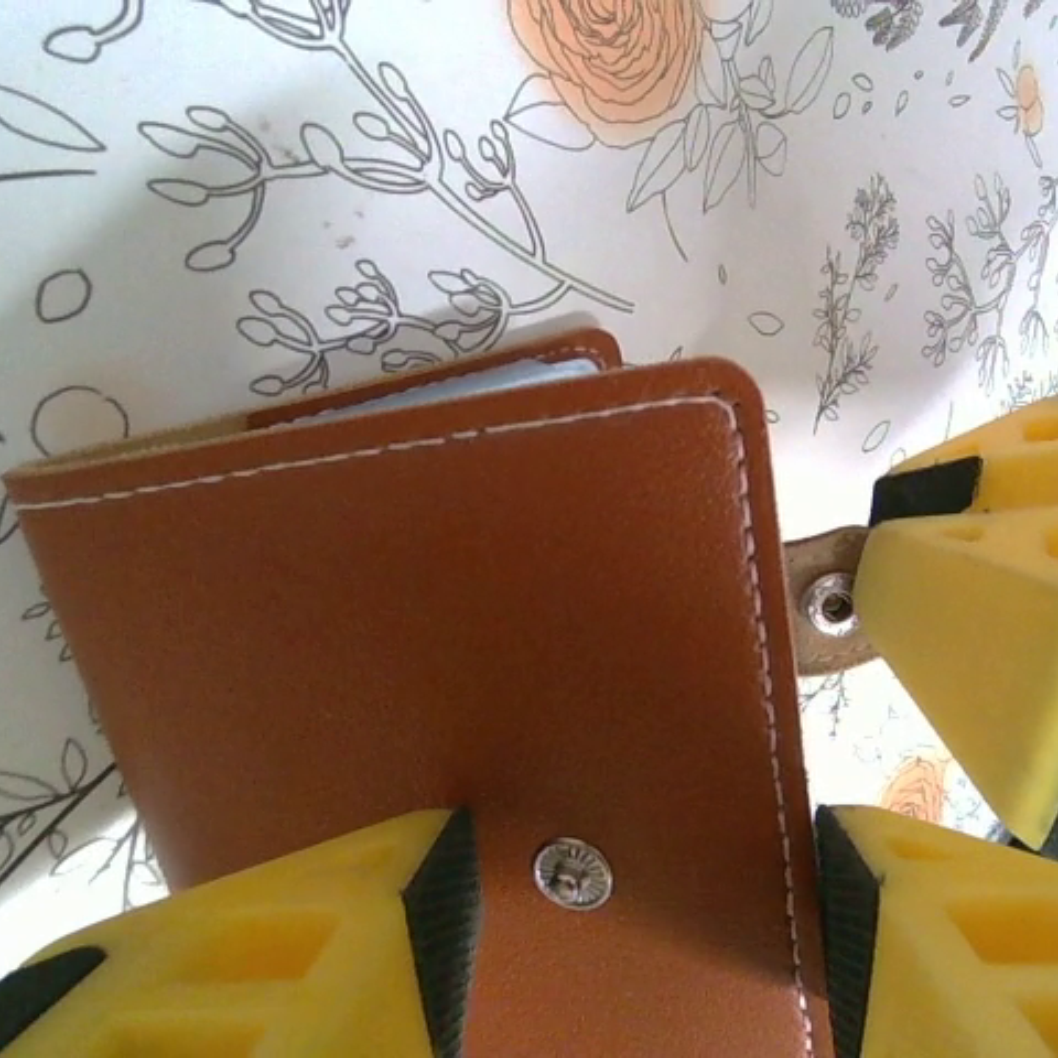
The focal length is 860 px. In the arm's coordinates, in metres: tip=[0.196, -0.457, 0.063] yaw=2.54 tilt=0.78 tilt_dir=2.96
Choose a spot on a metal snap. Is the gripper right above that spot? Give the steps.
Metal snap: at (569, 871)
Going straight down, the gripper lands at: (641, 844)
Gap right in the image ≈ -0.008 m
Gap up in the image ≈ -0.001 m
Image right, in the arm's axes = (cos(yaw), sin(yaw)) = (cos(2.54), sin(2.54)) = (-0.824, 0.566)
Image up, in the arm's axes = (-sin(yaw), cos(yaw)) = (-0.566, -0.824)
Move = gap right × image right + gap up × image up = -0.008 × (-0.824, 0.566) + (-0.001) × (-0.566, -0.824) = (0.007, -0.004) m
Target = tip + move = (0.196, -0.457) + (0.007, -0.004) = (0.203, -0.461) m
Distance to move = √(0.007² + (-0.004)²) = 0.008 m
Lined up (within 0.02 m)? 0.008 < 0.02, so yes
